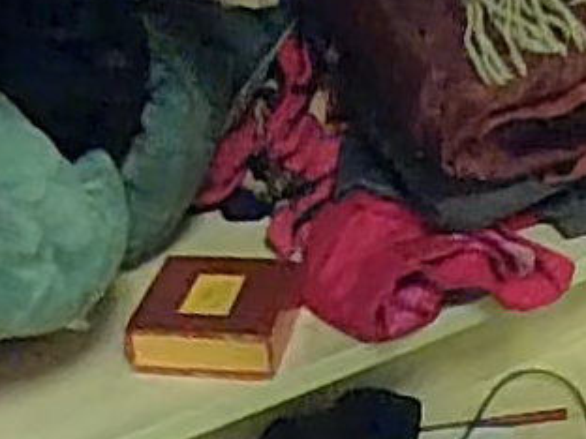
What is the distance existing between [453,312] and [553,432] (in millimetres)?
146

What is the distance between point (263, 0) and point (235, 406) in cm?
26.5

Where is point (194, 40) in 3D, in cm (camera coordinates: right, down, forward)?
(-5.9, -10.9, 71.7)

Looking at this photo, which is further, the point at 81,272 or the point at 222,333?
the point at 222,333

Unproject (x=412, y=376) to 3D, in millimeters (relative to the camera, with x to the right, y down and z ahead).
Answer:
(80, 105, 782)

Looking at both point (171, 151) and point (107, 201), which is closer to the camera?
point (107, 201)

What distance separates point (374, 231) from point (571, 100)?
142 mm

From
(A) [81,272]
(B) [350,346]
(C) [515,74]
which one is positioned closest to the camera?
(A) [81,272]

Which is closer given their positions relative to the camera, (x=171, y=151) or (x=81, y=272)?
(x=81, y=272)

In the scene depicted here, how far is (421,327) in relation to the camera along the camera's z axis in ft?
2.12

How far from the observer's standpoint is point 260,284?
0.66 meters

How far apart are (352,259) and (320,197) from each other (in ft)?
0.26

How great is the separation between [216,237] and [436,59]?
262 millimetres

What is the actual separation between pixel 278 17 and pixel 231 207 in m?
0.13

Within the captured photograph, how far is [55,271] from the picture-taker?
0.52 metres

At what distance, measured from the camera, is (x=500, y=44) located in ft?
1.97

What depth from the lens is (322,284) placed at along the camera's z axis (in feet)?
2.19

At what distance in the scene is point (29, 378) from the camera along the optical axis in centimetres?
64.5

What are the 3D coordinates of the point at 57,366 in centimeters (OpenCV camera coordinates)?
(-12.6, 7.9, 65.1)

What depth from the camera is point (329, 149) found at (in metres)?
0.73

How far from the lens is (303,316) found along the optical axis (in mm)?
657

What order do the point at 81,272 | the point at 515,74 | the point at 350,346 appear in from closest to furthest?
the point at 81,272, the point at 515,74, the point at 350,346

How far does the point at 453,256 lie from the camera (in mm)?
636
